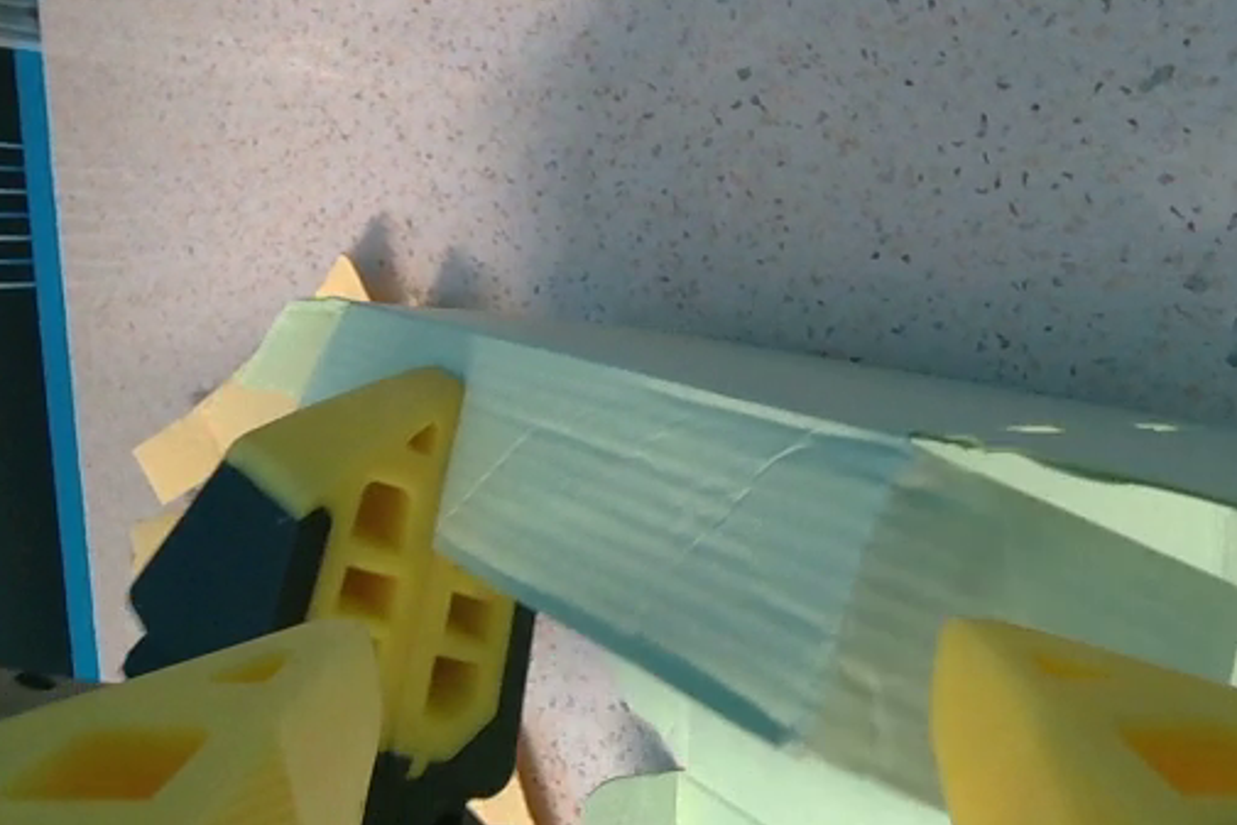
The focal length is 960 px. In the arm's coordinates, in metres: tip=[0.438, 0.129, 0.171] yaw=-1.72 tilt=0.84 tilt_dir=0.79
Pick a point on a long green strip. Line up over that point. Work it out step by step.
Long green strip: pixel (684, 498)
Where the gripper would land: (801, 602)
Gap right in the picture ≈ -0.019 m
Gap up in the picture ≈ 0.010 m
Picture right, in the arm's axes = (cos(yaw), sin(yaw)) = (cos(-1.72), sin(-1.72)) = (-0.149, -0.989)
Picture up, in the arm's axes = (-sin(yaw), cos(yaw)) = (0.989, -0.149)
Move = gap right × picture right + gap up × picture up = -0.019 × (-0.149, -0.989) + 0.010 × (0.989, -0.149) = (0.013, 0.017) m
Target = tip + move = (0.438, 0.129) + (0.013, 0.017) = (0.451, 0.146) m
Length of the move = √(0.013² + 0.017²) = 0.021 m
Lined up before the move (within 0.02 m)? 0.021 ≥ 0.02, so no
